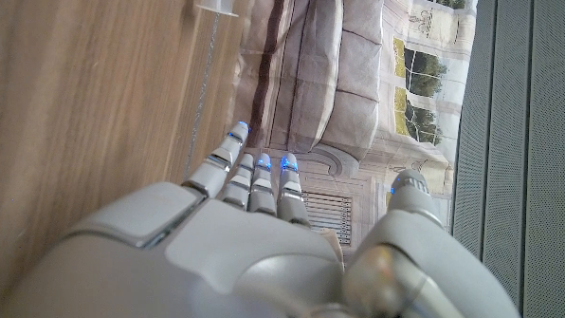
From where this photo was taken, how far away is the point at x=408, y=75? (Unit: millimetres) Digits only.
752
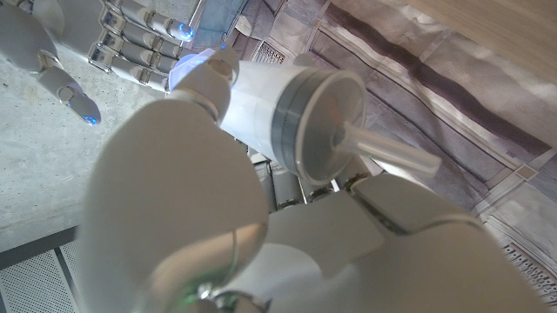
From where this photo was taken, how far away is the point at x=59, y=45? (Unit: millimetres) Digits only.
205
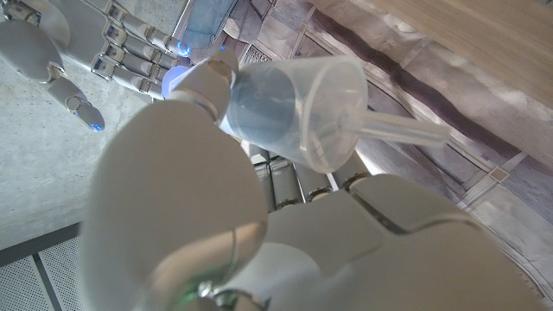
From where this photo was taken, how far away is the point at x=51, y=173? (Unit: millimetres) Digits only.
850
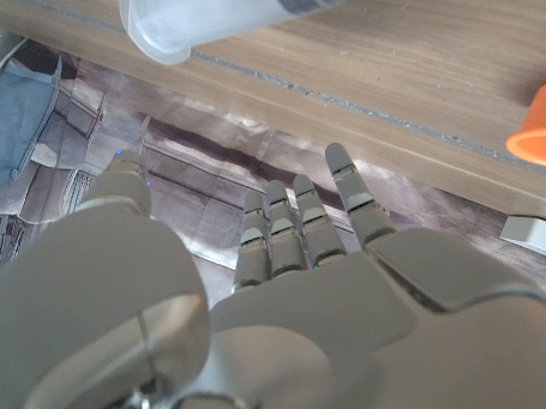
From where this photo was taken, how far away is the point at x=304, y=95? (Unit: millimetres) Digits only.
360
